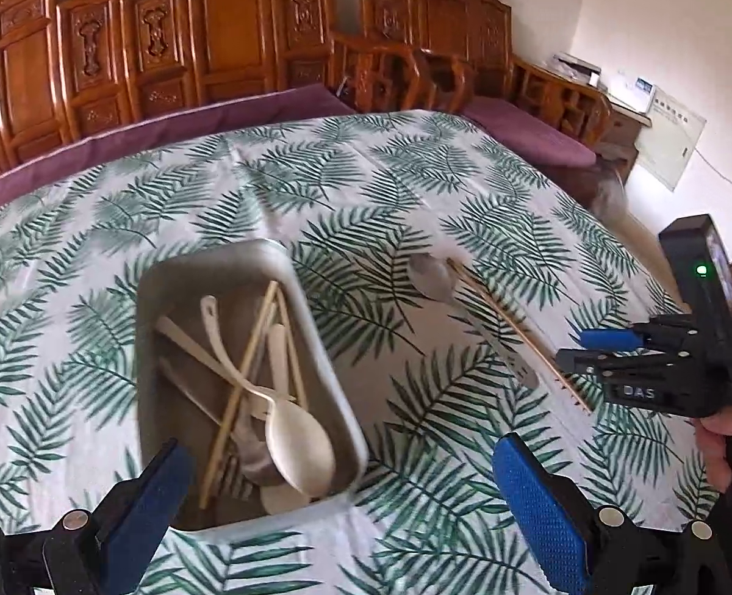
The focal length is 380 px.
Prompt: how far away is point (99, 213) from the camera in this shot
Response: 15.6 in, roughly.

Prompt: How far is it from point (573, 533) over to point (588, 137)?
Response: I'd say 58.3 in.

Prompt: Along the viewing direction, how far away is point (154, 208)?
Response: Its depth is about 15.9 in.

